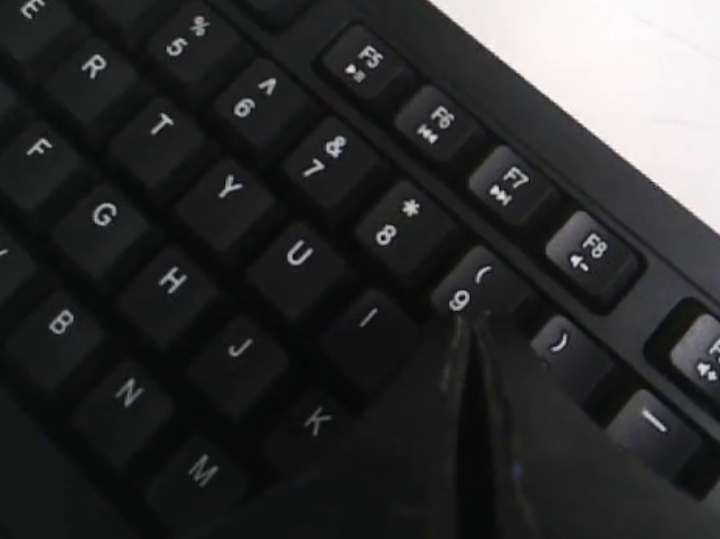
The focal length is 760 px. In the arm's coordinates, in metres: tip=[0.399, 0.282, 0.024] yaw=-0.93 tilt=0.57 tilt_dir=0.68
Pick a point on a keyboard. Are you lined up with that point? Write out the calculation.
Keyboard: pixel (246, 163)
Where the gripper would land: (470, 403)
Offset right in the image ≈ -0.044 m
Offset up in the image ≈ 0.044 m
Image right, in the arm's axes = (cos(yaw), sin(yaw)) = (cos(-0.93), sin(-0.93)) = (0.598, -0.802)
Image up, in the arm's axes = (-sin(yaw), cos(yaw)) = (0.802, 0.598)
Move = offset right · image right + offset up · image up = -0.044 · (0.598, -0.802) + 0.044 · (0.802, 0.598) = (0.009, 0.062) m
Target = tip + move = (0.399, 0.282) + (0.009, 0.062) = (0.408, 0.344) m
Length of the move = √(0.009² + 0.062²) = 0.063 m
Lined up (within 0.02 m)? 0.063 ≥ 0.02, so no
